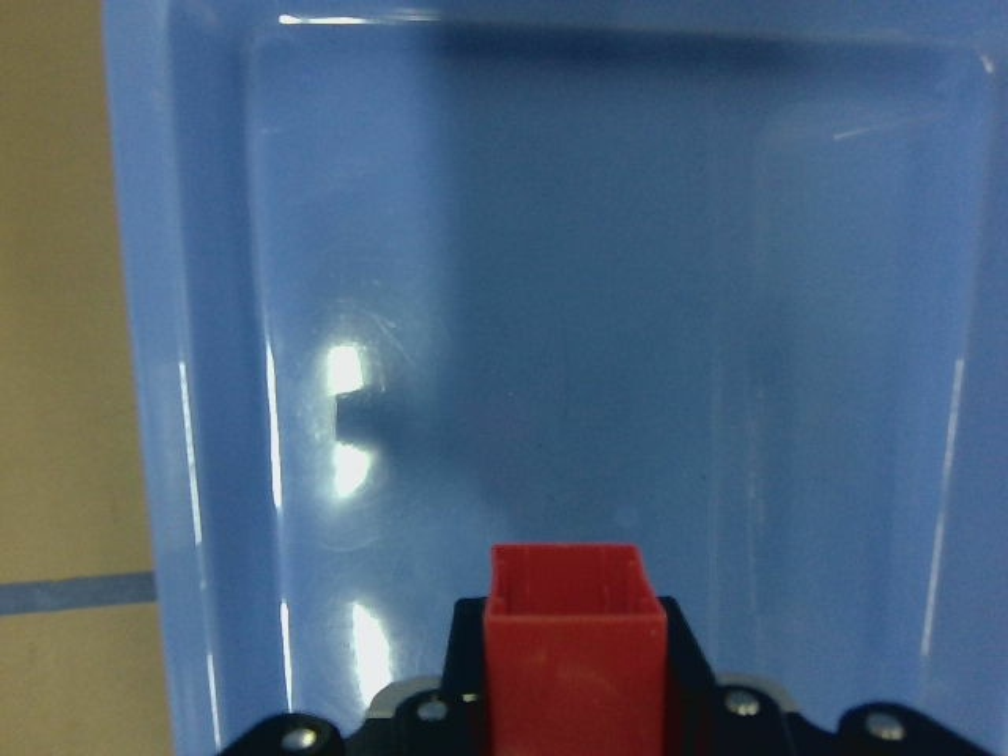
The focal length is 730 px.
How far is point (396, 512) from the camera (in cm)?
22.3
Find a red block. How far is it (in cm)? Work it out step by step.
Position in the image: (575, 626)
Endpoints: (485, 650), (667, 650)
Size in the image = 667 - 485 = 182 px
Actual size ≈ 3.3 cm
Distance from the camera = focal length · actual size / size in the image = 730 · 3.3 / 182 = 13.2 cm
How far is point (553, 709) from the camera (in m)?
0.132
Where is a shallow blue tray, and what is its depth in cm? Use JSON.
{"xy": [646, 274], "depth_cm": 21.9}
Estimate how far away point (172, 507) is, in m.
0.191
